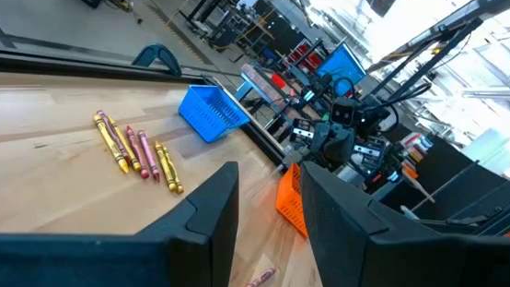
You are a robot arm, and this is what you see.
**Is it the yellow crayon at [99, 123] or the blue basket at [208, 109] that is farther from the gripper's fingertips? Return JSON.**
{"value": "blue basket"}

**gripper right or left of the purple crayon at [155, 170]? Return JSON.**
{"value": "right"}

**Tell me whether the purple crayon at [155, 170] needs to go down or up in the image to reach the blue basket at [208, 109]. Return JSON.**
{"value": "up"}

